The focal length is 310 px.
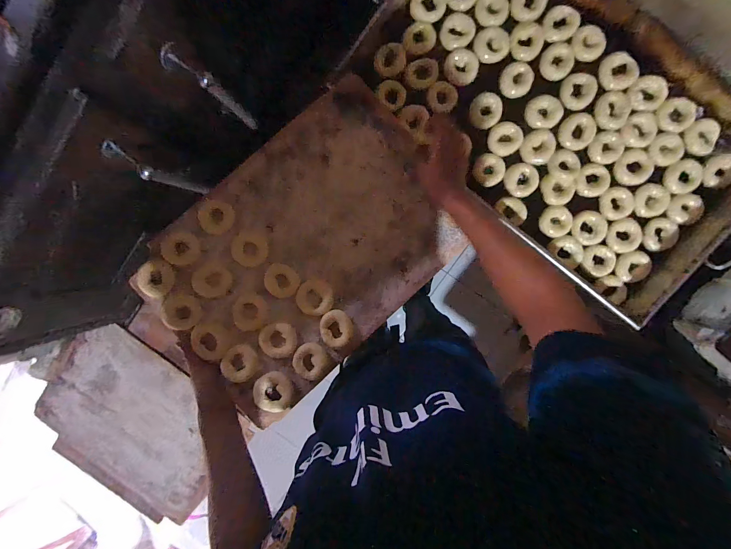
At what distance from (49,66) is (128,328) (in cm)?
75.4

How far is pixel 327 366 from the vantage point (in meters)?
0.61

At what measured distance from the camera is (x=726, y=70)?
61.6cm

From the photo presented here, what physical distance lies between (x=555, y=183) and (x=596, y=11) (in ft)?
1.18

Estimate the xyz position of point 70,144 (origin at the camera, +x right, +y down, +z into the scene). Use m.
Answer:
(-0.470, -0.207, 0.501)

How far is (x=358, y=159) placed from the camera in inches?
25.86

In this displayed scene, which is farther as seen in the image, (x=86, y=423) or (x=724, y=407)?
(x=86, y=423)

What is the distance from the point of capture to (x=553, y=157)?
28.50 inches

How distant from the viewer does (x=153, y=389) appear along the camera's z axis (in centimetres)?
100.2

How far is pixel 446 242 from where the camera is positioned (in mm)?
649

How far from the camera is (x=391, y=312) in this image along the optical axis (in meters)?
0.64

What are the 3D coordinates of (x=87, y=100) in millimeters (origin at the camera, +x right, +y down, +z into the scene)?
(-429, -269, 485)

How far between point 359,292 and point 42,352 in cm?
104.5

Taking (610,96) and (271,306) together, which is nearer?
(271,306)

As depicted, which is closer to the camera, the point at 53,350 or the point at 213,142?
the point at 213,142

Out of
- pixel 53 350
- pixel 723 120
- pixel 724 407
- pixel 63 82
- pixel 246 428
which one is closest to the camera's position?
pixel 63 82

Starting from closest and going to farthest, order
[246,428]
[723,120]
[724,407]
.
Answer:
1. [246,428]
2. [723,120]
3. [724,407]

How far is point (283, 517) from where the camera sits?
0.31m

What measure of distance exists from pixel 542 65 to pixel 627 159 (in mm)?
285

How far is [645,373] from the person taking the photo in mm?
669

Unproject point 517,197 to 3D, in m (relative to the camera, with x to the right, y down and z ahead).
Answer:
(0.356, -0.181, 0.738)

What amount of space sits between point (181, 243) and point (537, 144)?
79.5 centimetres

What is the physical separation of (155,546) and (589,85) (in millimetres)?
2642
